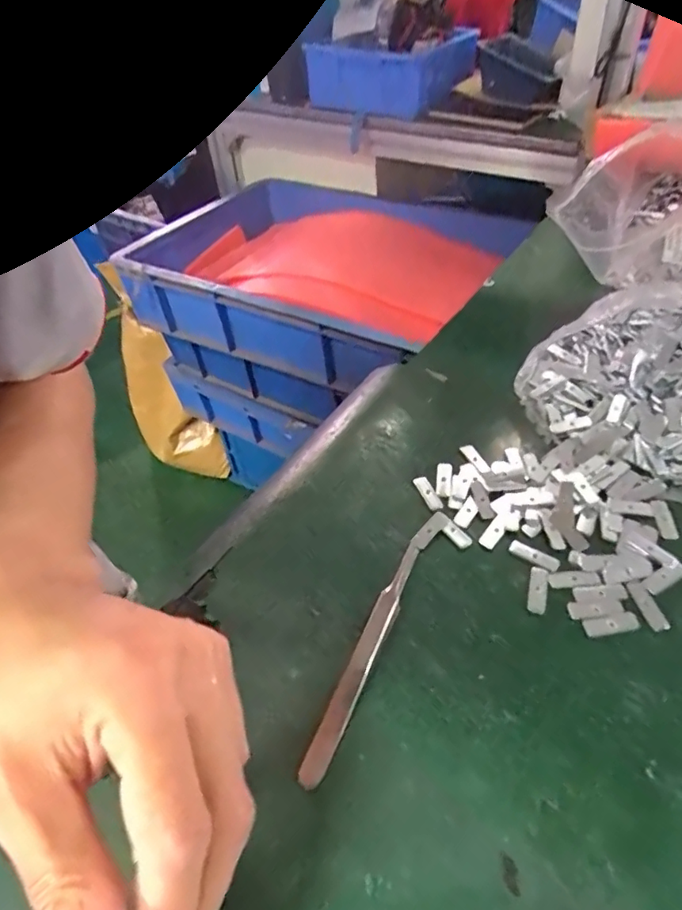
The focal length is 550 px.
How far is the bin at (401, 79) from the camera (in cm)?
84.4
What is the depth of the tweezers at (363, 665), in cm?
24.7
